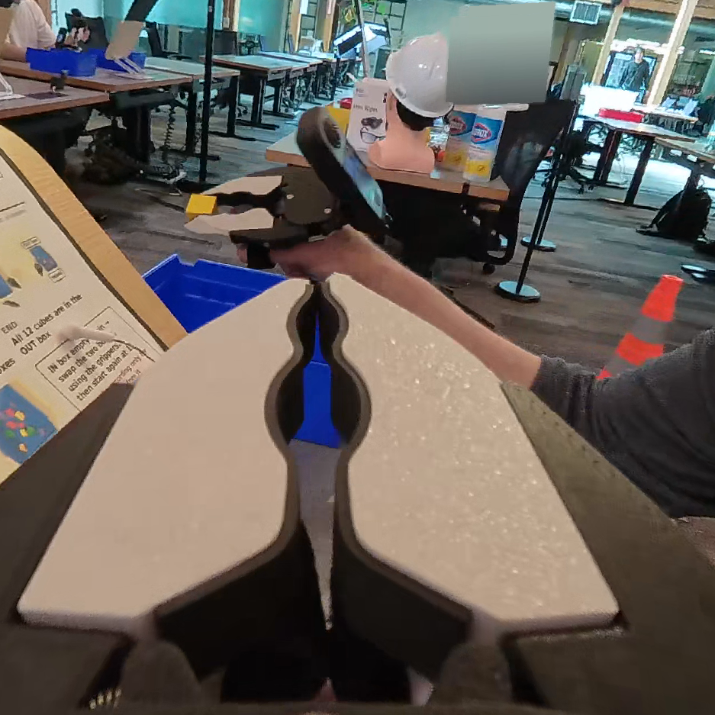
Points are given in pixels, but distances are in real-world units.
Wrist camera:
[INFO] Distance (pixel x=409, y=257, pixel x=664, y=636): 245.4 cm.
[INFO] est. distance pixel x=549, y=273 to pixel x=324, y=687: 379.5 cm.
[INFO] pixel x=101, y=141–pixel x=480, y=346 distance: 428.9 cm.
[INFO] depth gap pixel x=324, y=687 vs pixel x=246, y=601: 32.3 cm.
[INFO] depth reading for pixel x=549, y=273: 391.7 cm.
